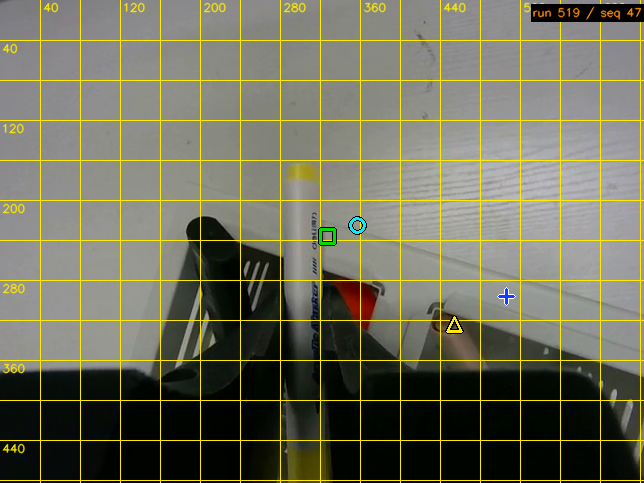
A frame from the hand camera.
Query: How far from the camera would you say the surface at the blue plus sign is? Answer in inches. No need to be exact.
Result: 5
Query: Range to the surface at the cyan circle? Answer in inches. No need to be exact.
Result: 11
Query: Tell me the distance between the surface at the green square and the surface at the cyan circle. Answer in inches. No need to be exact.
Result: 5
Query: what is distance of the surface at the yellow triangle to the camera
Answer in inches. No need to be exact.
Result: 5
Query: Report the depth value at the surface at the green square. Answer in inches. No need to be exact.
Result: 6
